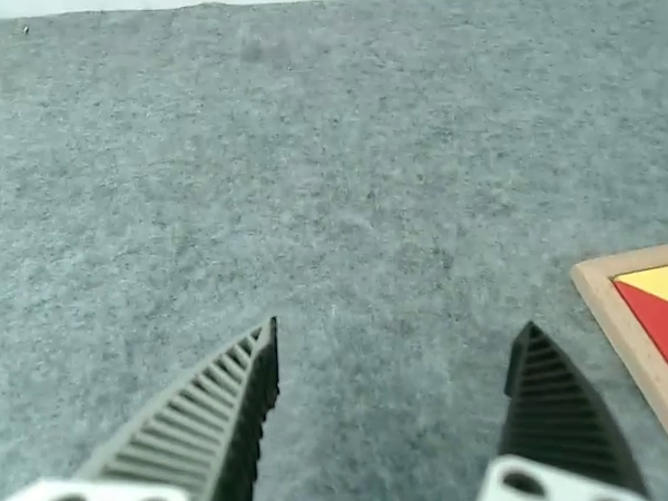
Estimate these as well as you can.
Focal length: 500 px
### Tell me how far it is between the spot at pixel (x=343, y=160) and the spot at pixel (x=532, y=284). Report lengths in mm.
That's roughly 112 millimeters.

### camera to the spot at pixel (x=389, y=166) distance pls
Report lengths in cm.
26.3 centimeters.

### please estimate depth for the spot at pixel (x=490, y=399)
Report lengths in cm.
About 19.2 centimeters from the camera.

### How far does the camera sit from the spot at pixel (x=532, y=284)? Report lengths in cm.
Around 22.1 centimeters.

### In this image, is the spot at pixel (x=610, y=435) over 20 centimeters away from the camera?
no

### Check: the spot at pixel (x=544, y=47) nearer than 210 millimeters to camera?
no

